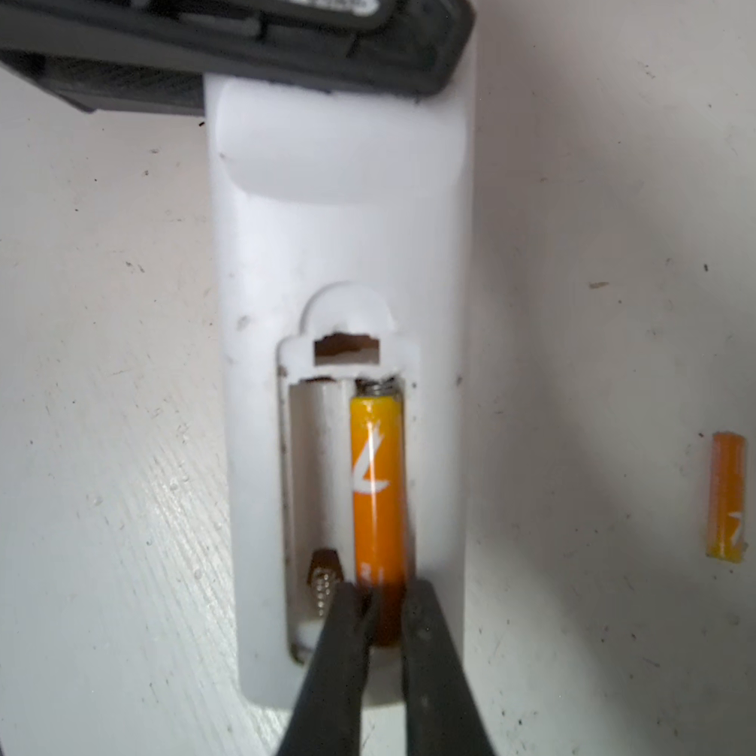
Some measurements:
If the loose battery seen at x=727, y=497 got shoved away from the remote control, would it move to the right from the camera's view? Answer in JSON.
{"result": "yes"}
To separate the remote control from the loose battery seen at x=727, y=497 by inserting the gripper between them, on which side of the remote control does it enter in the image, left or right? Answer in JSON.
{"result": "right"}
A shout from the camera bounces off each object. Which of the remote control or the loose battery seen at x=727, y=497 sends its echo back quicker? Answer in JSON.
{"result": "the remote control"}
